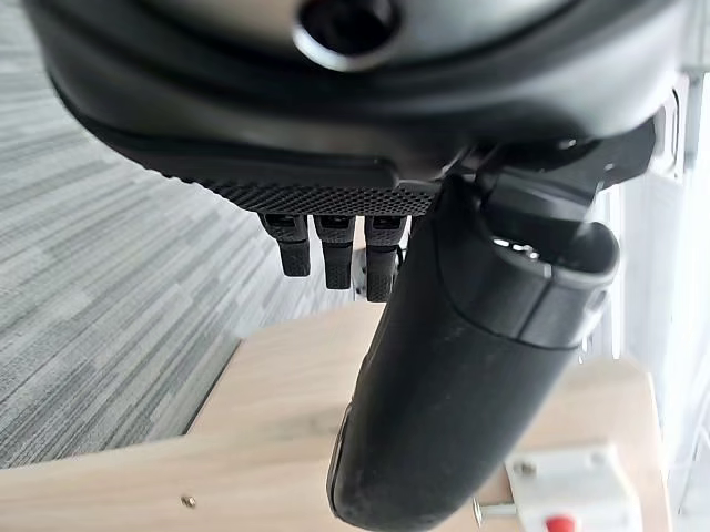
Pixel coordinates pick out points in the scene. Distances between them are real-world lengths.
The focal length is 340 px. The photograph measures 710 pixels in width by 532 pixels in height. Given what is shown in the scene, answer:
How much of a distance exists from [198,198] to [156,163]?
51.30 inches

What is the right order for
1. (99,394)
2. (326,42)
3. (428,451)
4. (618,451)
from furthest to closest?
(99,394)
(618,451)
(428,451)
(326,42)

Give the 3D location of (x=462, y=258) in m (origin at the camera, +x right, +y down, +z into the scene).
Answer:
(0.014, -0.003, 0.051)

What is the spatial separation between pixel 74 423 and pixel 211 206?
803 mm

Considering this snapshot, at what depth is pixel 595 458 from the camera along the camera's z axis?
0.134m

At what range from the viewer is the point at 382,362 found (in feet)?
0.206

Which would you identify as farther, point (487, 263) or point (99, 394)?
point (99, 394)

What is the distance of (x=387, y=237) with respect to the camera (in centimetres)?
13.8

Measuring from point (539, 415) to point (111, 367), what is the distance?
91.9 centimetres

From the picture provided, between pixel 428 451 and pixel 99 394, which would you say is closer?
pixel 428 451

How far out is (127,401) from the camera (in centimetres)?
77.7

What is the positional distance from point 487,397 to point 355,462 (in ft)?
0.107

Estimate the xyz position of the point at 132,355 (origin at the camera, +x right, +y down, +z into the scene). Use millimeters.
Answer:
(-577, 184, 820)

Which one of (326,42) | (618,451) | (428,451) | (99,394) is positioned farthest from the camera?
(99,394)

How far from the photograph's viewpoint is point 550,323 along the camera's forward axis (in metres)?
0.050

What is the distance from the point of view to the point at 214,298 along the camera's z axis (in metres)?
1.130

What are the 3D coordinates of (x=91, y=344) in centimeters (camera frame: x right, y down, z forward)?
(-61.3, 14.2, 74.3)

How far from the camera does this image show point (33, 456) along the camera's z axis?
1.957 ft

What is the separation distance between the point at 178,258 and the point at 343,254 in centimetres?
105.1

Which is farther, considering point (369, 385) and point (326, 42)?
point (369, 385)

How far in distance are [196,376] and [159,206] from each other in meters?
0.521

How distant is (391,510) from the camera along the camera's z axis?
0.230 ft

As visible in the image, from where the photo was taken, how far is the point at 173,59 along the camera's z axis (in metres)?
0.042
